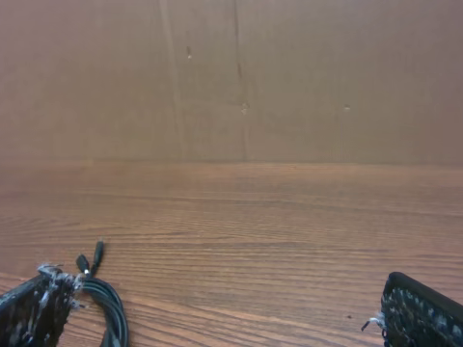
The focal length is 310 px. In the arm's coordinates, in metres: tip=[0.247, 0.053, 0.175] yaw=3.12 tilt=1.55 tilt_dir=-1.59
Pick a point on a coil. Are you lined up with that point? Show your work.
Coil: pixel (110, 301)
Where the gripper would land if it went straight down: below the image
Gap right in the image ≈ -0.143 m
Gap up in the image ≈ 0.160 m
Image right, in the arm's axes = (cos(yaw), sin(yaw)) = (cos(3.12), sin(3.12)) = (-1.000, 0.022)
Image up, in the arm's axes = (-sin(yaw), cos(yaw)) = (-0.022, -1.000)
Move = gap right · image right + gap up · image up = -0.143 · (-1.000, 0.022) + 0.160 · (-0.022, -1.000) = (0.139, -0.163) m
Goal = tip + move = (0.247, 0.053) + (0.139, -0.163) = (0.386, -0.110) m
Length of the move = √(0.139² + (-0.163)²) = 0.214 m
Lined up (within 0.02 m)? 0.214 ≥ 0.02, so no
